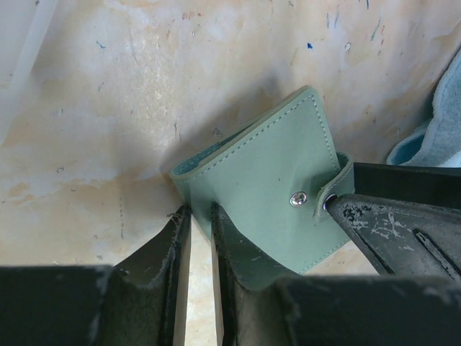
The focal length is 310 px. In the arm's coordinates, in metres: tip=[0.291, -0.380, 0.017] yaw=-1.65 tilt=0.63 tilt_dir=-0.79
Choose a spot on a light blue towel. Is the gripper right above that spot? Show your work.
Light blue towel: pixel (454, 140)
Spot straight below the gripper: (199, 213)
Gap right in the picture: about 0.166 m
Gap up in the picture: about 0.020 m
Picture right, in the arm's axes = (cos(yaw), sin(yaw)) = (cos(-1.65), sin(-1.65)) = (-0.079, -0.997)
Picture up, in the arm's axes = (-sin(yaw), cos(yaw)) = (0.997, -0.079)
Move = gap right * picture right + gap up * picture up = 0.166 * (-0.079, -0.997) + 0.020 * (0.997, -0.079) = (0.007, -0.167) m
Target = tip + move = (0.291, -0.380) + (0.007, -0.167) = (0.298, -0.547) m
Length of the move = sqrt(0.007^2 + (-0.167)^2) = 0.167 m
Lined up (within 0.02 m)? 0.167 >= 0.02, so no
